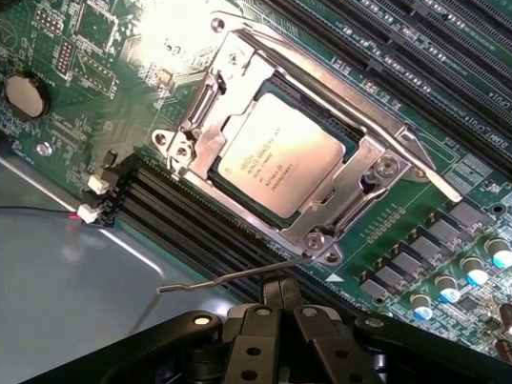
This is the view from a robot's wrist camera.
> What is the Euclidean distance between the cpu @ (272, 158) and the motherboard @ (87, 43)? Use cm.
roughly 9 cm
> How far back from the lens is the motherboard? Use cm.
roughly 16 cm
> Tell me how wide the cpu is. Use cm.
roughly 4 cm
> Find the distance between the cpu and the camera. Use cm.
roughly 15 cm
